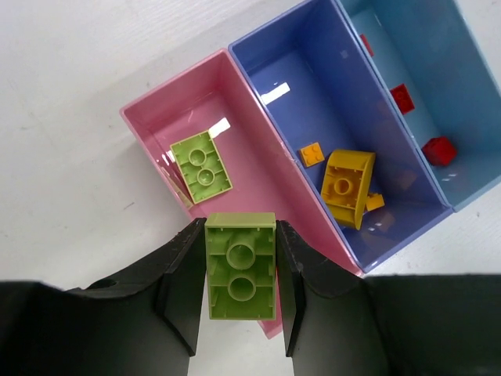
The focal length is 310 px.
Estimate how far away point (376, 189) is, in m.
0.263
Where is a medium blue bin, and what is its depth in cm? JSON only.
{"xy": [307, 68], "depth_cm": 25.4}
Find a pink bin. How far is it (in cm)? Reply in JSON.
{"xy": [209, 98], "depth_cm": 24.4}
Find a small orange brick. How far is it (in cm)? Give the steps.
Position in the image: (311, 156)
Endpoints: (307, 145), (315, 163)
Apparent size = sqrt((315 - 307)^2 + (163 - 145)^2) = 20 px
Physical size: about 1.6 cm
Depth = focal length * physical size / apparent size = 310 * 1.6 / 20 = 24.8 cm
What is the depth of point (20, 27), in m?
0.231
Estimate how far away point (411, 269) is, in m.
0.281
